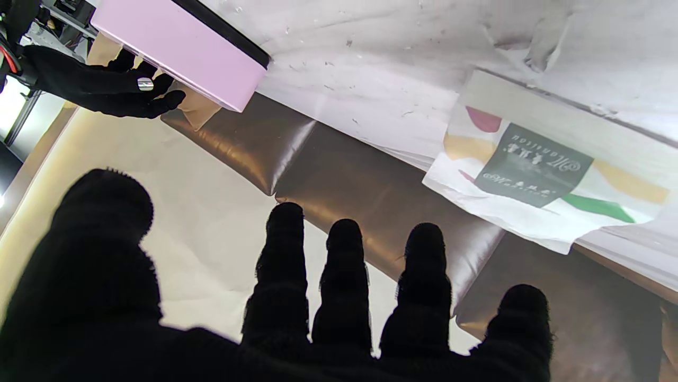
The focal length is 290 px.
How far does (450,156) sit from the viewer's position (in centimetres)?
18.7

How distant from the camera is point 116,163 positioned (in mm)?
716

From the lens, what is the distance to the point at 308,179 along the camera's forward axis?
1.843 ft

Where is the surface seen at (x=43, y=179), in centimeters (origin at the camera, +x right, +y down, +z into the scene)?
(-79.8, -4.6, 77.6)

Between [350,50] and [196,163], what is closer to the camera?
[350,50]

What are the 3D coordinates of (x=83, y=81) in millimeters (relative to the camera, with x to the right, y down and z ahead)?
(-282, -128, 319)

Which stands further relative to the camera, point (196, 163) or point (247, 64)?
point (196, 163)

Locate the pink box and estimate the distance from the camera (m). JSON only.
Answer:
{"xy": [180, 47], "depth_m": 0.285}

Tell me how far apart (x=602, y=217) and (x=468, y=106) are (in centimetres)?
9.2

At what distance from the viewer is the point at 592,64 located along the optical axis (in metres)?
0.12

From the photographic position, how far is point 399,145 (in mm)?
418

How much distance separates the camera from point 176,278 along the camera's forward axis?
58.7 centimetres

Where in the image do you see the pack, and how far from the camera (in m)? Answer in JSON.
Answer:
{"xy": [535, 170], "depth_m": 0.154}

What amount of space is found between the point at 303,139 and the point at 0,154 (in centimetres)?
397.4

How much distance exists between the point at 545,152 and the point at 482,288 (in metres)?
0.35

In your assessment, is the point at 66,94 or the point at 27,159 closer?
the point at 66,94

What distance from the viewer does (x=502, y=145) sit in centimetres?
15.8

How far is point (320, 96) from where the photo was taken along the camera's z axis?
0.40 meters
